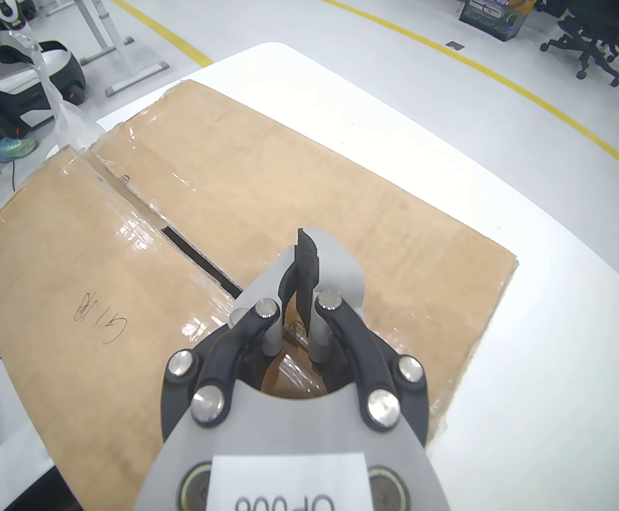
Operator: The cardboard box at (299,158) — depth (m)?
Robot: 0.170 m.
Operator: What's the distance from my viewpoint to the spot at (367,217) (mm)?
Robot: 145 mm.
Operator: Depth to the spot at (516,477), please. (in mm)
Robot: 200 mm.
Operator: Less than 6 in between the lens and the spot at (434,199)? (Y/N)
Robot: N.
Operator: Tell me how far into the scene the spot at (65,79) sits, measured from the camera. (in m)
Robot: 1.356 m.
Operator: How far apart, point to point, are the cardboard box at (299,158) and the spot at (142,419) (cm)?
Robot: 17.5 cm.
